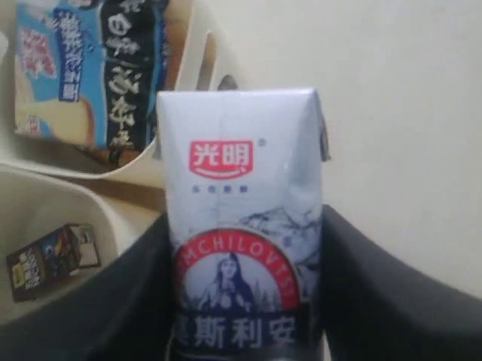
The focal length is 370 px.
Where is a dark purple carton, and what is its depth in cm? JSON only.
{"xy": [52, 260], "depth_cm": 38.6}
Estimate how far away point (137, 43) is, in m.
0.333
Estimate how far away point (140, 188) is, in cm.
29.5
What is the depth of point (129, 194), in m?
0.283
